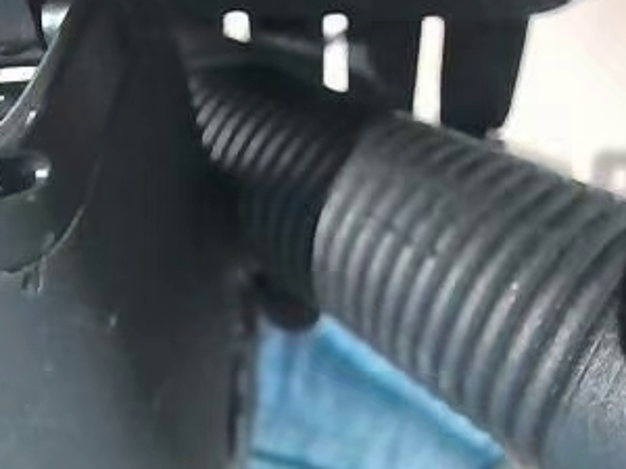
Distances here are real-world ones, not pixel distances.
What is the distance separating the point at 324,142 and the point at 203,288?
24mm

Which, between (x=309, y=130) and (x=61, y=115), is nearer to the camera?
(x=61, y=115)

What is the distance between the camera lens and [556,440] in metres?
0.066

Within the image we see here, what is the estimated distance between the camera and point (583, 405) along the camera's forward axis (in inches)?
2.53

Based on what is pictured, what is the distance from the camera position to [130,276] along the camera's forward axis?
0.061 m

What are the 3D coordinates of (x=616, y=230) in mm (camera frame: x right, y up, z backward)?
(33, 1, -70)

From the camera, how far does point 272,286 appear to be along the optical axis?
0.279 feet

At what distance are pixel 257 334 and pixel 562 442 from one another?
0.128ft

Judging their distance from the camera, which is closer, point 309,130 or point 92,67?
point 92,67

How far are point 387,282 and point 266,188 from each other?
2.0 cm

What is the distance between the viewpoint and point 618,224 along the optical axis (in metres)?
0.070

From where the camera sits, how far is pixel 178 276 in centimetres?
6.8

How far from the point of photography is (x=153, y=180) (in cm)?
6.3

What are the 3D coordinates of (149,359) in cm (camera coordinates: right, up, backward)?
(-1.7, -1.3, -6.5)

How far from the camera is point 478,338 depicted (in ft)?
0.223

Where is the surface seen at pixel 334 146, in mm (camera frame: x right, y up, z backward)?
(3, 11, -79)

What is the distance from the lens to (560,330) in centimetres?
6.6
